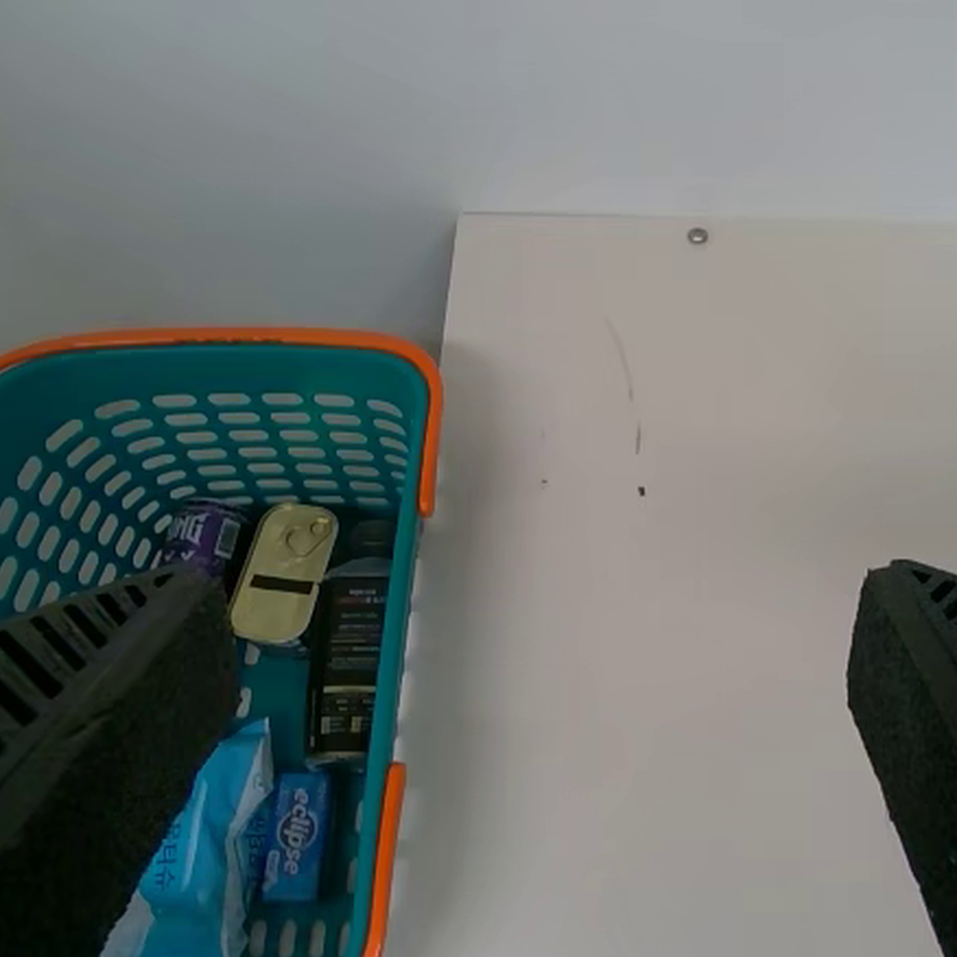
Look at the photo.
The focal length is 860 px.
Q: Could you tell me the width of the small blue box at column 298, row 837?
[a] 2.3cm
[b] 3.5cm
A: b
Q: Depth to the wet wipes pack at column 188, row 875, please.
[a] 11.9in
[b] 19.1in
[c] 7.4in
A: b
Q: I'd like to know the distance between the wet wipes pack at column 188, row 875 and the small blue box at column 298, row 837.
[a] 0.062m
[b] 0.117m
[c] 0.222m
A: a
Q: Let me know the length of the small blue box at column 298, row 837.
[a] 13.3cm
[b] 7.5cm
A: b
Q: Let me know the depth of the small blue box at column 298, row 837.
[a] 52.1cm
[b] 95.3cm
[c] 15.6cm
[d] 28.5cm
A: a
